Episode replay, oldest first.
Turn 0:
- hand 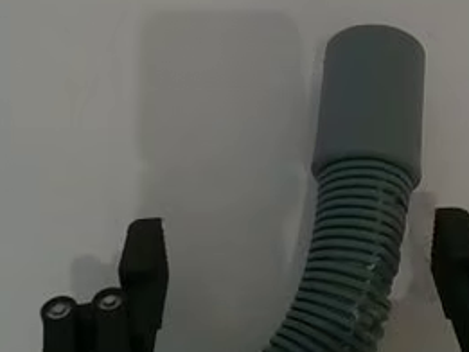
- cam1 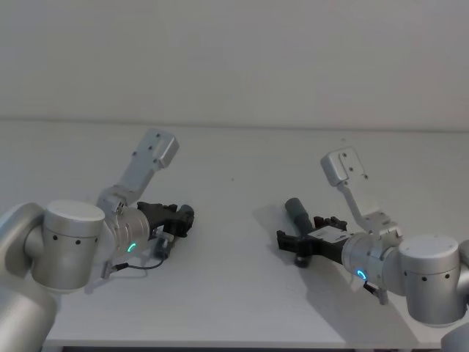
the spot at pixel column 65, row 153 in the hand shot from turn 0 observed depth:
7.6 inches
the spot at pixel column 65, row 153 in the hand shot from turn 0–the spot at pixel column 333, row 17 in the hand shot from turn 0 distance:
3.4 inches
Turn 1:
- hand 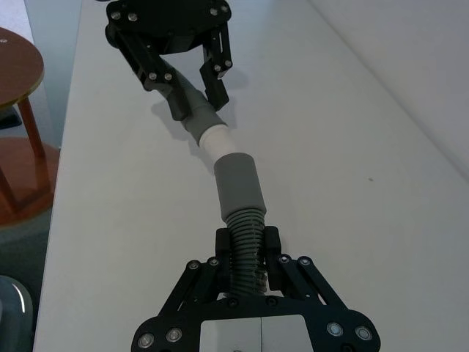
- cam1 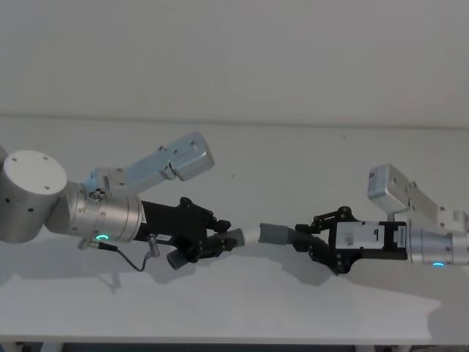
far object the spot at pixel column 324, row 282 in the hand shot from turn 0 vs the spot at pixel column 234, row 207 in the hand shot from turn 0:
The spot at pixel column 234, row 207 in the hand shot from turn 0
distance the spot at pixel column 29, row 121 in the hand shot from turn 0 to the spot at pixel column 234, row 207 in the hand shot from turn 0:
2.5 inches
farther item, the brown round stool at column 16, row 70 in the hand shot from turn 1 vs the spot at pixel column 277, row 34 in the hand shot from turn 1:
The brown round stool at column 16, row 70 in the hand shot from turn 1
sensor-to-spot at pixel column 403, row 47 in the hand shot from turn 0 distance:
6.8 inches
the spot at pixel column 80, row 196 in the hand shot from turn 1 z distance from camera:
9.4 inches
